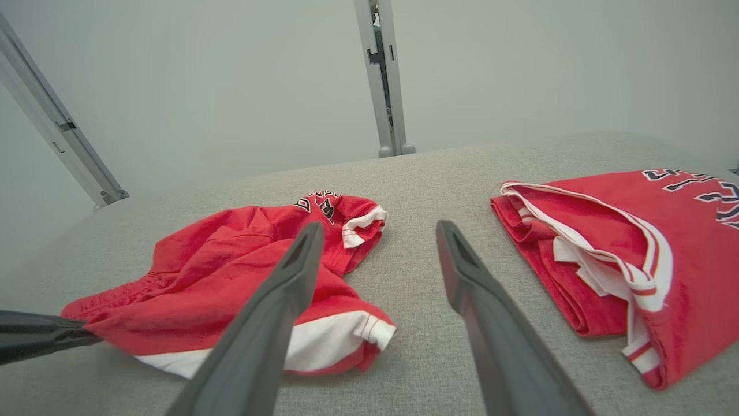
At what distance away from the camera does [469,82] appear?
0.733 meters

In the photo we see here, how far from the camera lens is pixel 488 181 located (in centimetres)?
36.0

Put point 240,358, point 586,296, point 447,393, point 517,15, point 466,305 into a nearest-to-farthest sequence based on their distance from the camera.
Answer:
point 240,358 → point 466,305 → point 447,393 → point 586,296 → point 517,15

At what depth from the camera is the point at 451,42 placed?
686 mm

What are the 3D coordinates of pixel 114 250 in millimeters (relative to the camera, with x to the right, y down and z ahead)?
(-361, 58, 389)

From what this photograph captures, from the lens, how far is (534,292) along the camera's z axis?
0.225 metres

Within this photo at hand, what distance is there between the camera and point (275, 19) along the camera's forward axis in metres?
0.696

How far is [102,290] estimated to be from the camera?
0.322 m

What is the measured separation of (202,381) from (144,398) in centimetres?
24.7

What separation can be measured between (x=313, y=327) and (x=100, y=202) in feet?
3.761

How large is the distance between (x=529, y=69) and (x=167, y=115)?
40.73 inches

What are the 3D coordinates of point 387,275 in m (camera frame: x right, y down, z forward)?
(0.016, 0.062, 0.263)

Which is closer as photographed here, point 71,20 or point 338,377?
point 338,377

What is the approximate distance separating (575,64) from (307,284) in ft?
2.885

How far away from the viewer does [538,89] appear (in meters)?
0.724

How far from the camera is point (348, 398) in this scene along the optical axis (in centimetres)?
19.2

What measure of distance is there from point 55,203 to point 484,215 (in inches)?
44.99

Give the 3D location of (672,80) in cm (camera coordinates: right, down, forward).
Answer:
(75.8, -32.3, 66.9)

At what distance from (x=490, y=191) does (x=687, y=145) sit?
869 millimetres

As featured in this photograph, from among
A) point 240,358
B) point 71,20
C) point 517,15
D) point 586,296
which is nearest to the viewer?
point 240,358

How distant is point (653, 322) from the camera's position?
159 mm

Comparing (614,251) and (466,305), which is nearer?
(466,305)

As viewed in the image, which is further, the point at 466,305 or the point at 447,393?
the point at 447,393
